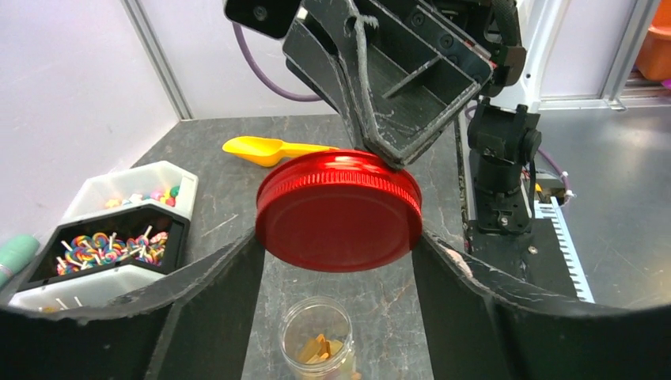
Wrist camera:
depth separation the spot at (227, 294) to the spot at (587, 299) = 289 mm
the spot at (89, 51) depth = 694 mm
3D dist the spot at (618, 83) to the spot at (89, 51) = 1073 mm
